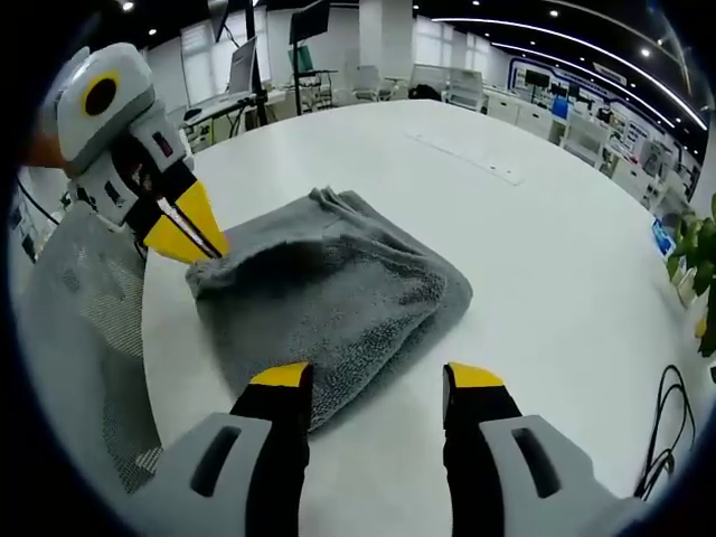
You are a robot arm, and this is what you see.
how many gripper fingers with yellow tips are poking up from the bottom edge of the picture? there are two of them.
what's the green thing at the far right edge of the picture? a leafy plant
What's the depth to pixel <187, 359>? 151 millimeters
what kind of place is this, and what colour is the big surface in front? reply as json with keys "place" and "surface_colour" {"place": "office or lab", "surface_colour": "white"}
How much further from the camera does the table at <537, 246> appear to be than pixel <216, 365>? 86 millimeters
